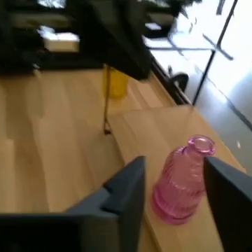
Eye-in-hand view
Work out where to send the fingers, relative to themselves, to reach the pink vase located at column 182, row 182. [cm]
right by 2.1 cm, down by 10.0 cm and forward by 13.0 cm

